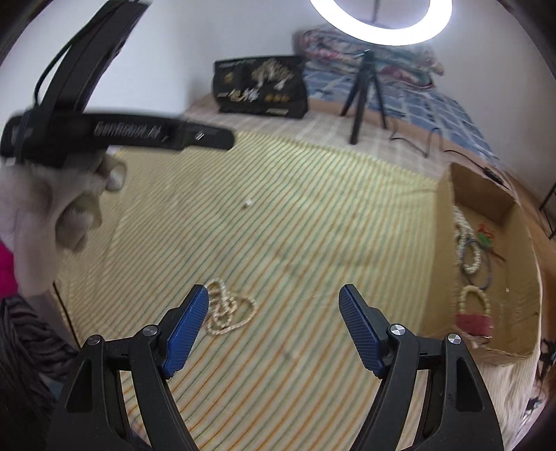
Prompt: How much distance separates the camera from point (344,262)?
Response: Roughly 0.218 m

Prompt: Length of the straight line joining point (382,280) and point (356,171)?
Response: Roughly 0.177 m

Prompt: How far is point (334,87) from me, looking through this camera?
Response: Roughly 0.639 m

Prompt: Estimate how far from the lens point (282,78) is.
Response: Roughly 0.384 m

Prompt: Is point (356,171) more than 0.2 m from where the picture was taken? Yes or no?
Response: Yes

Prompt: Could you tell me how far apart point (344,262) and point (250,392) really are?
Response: Roughly 0.160 m

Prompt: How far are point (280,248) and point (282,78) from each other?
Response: Roughly 0.386 m

